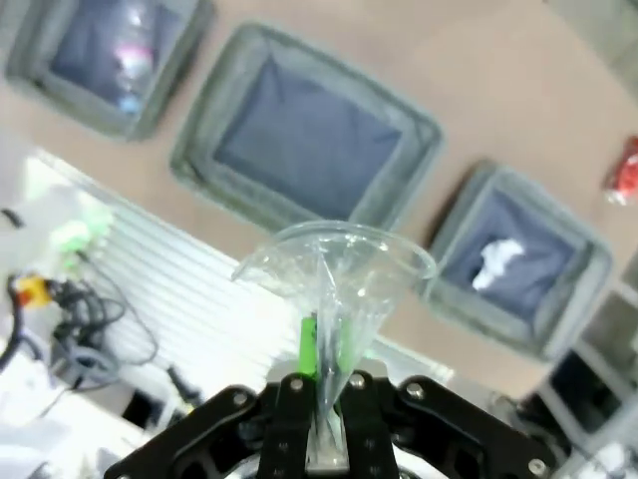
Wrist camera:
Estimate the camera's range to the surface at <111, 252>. about 0.685 meters
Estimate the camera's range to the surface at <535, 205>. about 0.471 meters
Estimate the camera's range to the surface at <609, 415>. about 1.038 meters
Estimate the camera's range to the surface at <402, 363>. about 0.751 meters
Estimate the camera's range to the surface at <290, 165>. about 0.481 meters
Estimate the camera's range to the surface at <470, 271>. about 0.525 meters
